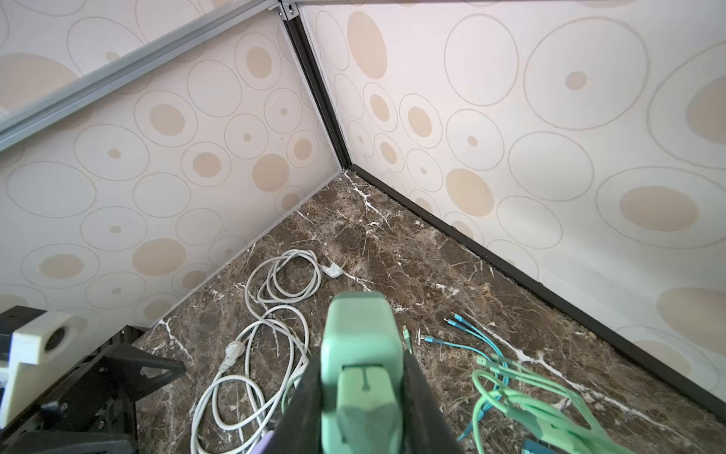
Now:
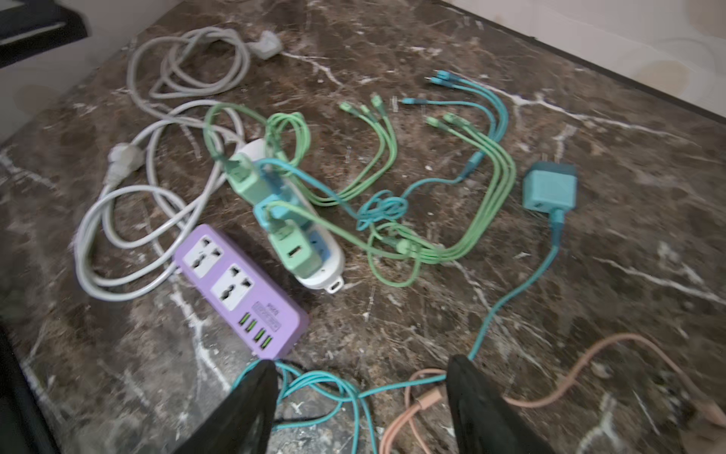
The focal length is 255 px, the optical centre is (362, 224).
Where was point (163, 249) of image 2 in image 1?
[244, 437]
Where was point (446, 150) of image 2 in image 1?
[457, 394]
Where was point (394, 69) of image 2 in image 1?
[421, 302]
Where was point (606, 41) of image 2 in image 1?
[602, 309]
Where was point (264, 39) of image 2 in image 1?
[332, 267]
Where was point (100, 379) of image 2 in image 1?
out of view
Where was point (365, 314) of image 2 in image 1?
out of view
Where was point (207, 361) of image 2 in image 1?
out of view
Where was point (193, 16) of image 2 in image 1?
[291, 231]
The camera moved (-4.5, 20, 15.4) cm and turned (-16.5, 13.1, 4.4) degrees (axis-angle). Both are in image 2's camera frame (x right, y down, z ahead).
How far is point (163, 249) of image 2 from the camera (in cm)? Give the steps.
In image 1: (244, 437)
Lens distortion: small, but non-square pixels can throw off triangulation
Estimated depth ≈ 31.4 cm
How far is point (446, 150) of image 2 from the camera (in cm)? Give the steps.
In image 1: (457, 394)
Lens distortion: small, but non-square pixels can throw off triangulation
Estimated depth ≈ 31.9 cm
